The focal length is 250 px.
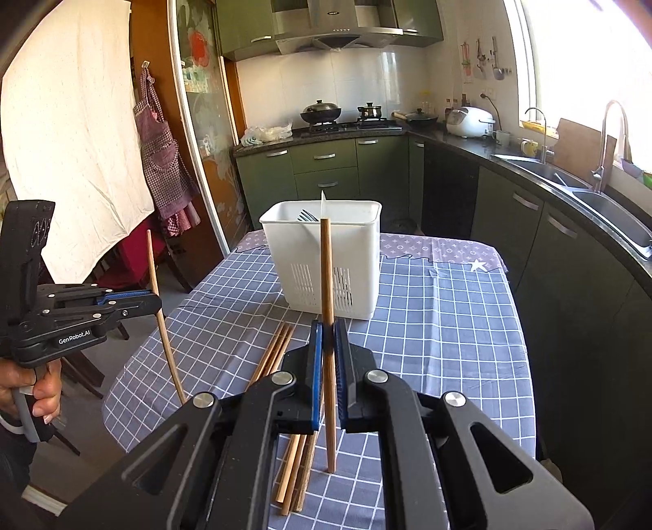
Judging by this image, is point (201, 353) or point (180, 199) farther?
point (180, 199)

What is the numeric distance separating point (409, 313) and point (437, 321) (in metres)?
0.044

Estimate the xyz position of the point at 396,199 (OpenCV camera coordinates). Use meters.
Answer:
(0.583, -0.554, 1.907)

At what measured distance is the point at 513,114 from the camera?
99.3 cm

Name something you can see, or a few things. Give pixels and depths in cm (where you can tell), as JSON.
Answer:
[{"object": "white utensil holder", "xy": [295, 255], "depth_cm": 31.2}, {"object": "wooden chopstick", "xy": [151, 261]}, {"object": "table", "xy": [448, 309], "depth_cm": 34.5}]

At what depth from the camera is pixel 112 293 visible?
6.29 inches

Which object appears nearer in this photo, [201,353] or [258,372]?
[258,372]

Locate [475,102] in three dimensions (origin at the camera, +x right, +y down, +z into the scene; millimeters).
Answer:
(1111, -1219, 1282)

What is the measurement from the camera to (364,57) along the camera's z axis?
159.6cm

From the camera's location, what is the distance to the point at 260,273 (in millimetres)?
484

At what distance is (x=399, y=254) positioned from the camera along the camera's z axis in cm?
47.5

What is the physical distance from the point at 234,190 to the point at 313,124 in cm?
81.4

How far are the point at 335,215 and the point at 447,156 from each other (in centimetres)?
114.9

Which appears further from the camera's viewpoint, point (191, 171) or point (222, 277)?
point (191, 171)

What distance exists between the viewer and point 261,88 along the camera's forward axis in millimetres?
1727

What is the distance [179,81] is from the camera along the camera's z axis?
31.91 inches

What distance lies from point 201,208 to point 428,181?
1.393 metres

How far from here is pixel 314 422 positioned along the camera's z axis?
69mm
